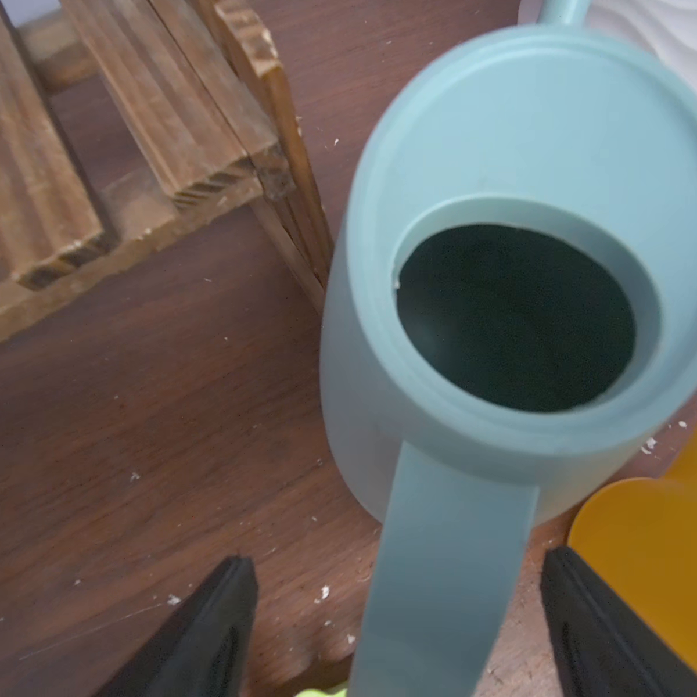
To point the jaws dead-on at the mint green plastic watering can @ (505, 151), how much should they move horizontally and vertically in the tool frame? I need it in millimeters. 26 mm to the right / 86 mm up
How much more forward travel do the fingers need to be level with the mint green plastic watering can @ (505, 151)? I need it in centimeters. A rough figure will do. approx. 3 cm
